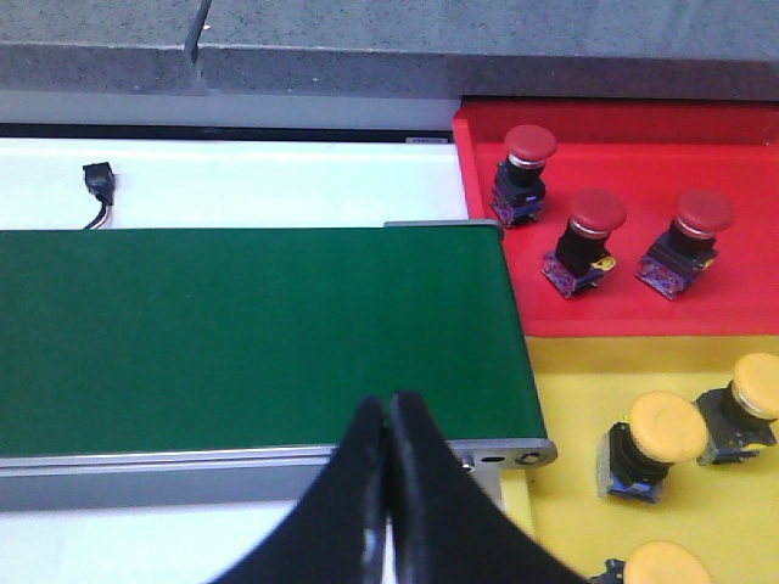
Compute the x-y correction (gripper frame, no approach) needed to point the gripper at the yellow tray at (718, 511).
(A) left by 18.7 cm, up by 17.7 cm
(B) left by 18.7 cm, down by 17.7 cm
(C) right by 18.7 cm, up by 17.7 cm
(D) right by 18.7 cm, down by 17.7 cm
(D) right by 18.7 cm, down by 17.7 cm
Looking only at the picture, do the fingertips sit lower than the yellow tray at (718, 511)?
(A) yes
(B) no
(B) no
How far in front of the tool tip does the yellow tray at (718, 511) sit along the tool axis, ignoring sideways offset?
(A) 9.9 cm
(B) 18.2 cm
(B) 18.2 cm
